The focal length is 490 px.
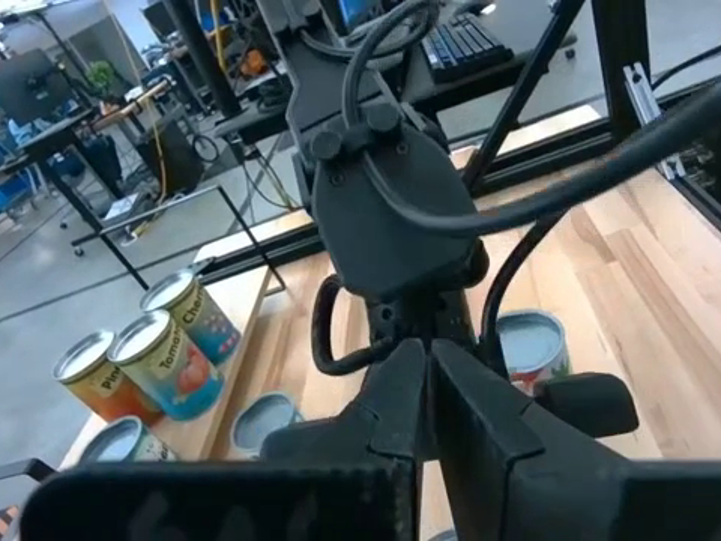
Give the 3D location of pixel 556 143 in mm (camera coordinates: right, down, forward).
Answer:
(286, -185, 697)

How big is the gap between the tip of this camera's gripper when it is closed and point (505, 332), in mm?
280

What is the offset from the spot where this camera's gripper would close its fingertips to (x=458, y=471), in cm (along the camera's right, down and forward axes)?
(0.1, 1.3, -2.9)

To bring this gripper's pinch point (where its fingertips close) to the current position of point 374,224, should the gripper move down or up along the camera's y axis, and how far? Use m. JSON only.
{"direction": "up", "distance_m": 0.038}

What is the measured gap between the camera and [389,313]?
245 millimetres

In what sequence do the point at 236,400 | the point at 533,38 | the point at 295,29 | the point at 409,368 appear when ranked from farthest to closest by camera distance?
the point at 533,38 → the point at 236,400 → the point at 295,29 → the point at 409,368

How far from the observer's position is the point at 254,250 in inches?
32.46

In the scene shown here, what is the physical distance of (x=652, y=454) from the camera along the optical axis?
0.330 m

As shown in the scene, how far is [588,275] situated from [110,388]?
0.493m

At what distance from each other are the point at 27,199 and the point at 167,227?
7.895 feet

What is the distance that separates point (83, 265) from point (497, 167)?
13.372 feet

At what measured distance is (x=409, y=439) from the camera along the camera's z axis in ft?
0.205

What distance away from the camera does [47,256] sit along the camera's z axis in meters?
4.574

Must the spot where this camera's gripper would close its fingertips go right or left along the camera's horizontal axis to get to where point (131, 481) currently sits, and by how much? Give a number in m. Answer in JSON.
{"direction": "left", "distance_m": 0.032}

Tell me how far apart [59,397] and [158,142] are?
262.1 cm

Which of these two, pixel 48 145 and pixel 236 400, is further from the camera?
pixel 48 145

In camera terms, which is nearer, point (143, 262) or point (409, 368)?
point (409, 368)

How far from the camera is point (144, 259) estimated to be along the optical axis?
140.90 inches

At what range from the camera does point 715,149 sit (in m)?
0.630

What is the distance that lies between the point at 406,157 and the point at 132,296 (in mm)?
3291

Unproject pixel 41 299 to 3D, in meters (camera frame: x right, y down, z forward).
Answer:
(-2.410, 0.223, 3.762)

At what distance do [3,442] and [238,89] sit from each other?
2281 millimetres

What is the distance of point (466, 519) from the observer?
75 mm

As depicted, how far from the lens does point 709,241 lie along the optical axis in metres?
0.456

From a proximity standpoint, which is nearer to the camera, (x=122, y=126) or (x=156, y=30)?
(x=122, y=126)

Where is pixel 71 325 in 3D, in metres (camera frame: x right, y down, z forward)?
(-1.857, 0.354, 3.194)

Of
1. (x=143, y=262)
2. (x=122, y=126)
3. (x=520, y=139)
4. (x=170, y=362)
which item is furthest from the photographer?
(x=122, y=126)
